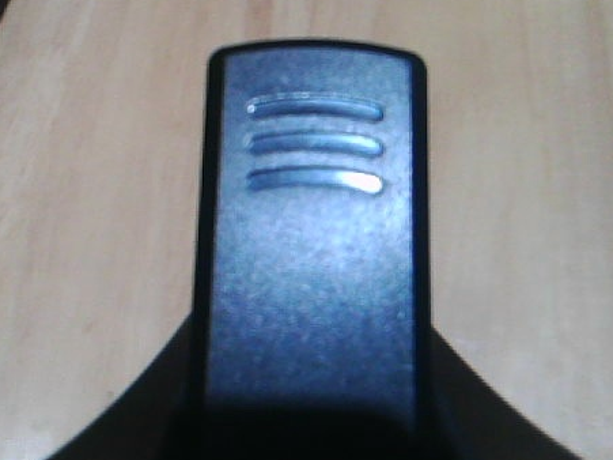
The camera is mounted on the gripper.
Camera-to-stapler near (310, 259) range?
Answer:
0.087 metres.
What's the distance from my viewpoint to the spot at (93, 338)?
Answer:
0.167 metres.
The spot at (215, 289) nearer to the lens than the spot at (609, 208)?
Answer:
Yes.
